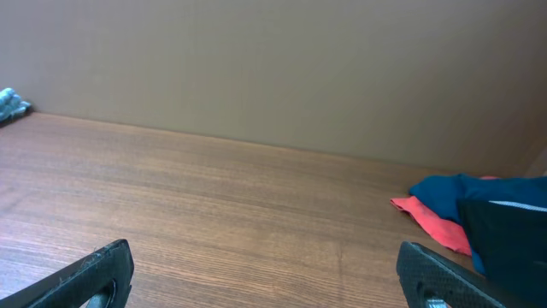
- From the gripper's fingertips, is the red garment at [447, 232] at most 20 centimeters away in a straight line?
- no
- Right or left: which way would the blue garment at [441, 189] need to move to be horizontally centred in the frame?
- left
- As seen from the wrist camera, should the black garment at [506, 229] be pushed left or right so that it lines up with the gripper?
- left
